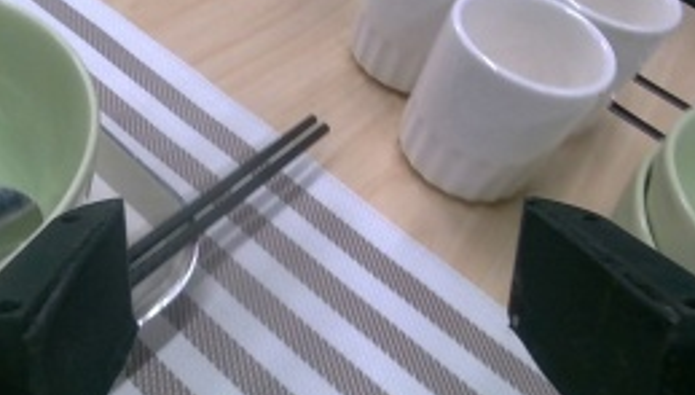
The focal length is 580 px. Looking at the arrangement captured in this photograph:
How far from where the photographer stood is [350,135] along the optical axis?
26.7 cm

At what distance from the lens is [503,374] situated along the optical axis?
0.708 ft

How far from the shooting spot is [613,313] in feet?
0.261

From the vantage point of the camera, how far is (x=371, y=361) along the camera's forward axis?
8.05 inches

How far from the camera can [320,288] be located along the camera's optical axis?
21.5cm

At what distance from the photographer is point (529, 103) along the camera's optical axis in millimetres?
212

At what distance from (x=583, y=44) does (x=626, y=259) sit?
0.594ft

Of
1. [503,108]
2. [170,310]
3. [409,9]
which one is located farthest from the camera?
[409,9]

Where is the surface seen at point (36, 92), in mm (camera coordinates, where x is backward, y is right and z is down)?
(-173, -99, -33)

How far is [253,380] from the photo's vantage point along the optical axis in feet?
0.616

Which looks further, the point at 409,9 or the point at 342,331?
the point at 409,9

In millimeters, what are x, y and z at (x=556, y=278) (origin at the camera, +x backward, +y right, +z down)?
(-91, 30, 12)

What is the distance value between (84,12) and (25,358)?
0.255 meters

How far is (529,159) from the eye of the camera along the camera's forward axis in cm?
23.9

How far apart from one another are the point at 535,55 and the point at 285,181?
0.383ft

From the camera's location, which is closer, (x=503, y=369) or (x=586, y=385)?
(x=586, y=385)

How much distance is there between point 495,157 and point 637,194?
0.053m

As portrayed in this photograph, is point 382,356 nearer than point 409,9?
Yes

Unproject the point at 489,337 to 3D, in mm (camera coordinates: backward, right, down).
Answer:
(-223, 51, 52)

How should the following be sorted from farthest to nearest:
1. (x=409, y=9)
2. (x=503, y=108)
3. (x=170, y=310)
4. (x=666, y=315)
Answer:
(x=409, y=9) > (x=503, y=108) > (x=170, y=310) > (x=666, y=315)

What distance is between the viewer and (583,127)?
12.24 inches

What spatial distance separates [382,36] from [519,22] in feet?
0.191
